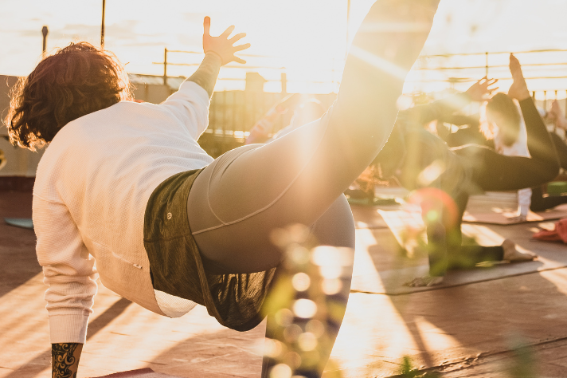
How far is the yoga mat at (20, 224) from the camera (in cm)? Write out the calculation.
Endpoints: (4, 221), (33, 223)
Real size ≈ 34.1 cm
Size in the image = √((33 − 4)² + (223 − 221)²) = 29 px
Focal length ≈ 740 px
Depth = focal length × real size ÷ size in the image = 740 × 34.1 ÷ 29 = 870.1 cm
